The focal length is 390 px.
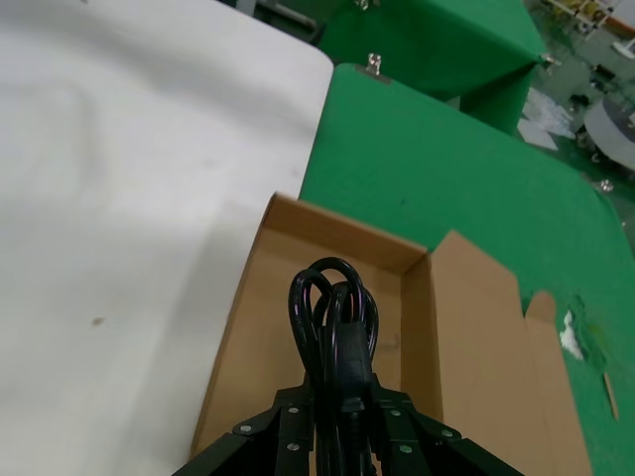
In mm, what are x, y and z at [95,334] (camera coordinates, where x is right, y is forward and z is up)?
(-174, 300, -73)

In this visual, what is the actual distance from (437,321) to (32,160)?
1.363ft

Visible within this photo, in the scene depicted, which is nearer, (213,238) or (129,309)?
(129,309)

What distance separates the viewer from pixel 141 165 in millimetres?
409

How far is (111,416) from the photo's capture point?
0.899 ft

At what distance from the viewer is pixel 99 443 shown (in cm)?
26.3

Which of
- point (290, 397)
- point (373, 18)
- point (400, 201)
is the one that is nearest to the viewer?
point (290, 397)

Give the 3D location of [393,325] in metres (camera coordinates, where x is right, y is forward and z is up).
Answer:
(0.079, 0.415, -0.091)

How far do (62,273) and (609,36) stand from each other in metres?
6.492

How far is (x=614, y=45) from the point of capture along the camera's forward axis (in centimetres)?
465.7

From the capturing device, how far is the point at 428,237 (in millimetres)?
514

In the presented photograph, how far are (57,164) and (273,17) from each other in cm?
212.0

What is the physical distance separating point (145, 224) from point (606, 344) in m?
0.601

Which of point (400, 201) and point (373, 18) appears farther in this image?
point (373, 18)

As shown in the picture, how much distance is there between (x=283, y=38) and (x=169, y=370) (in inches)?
22.94

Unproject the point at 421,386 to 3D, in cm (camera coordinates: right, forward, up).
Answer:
(9.2, 35.3, -13.3)

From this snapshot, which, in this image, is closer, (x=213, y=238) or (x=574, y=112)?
(x=213, y=238)

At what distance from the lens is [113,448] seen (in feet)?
0.865

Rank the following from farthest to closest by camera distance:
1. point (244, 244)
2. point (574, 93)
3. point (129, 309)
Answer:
point (574, 93)
point (244, 244)
point (129, 309)

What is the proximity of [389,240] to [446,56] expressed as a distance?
0.939 meters

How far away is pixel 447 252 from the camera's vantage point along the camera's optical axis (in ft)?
1.426

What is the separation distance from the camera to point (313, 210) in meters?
0.396

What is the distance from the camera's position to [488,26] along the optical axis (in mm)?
1081
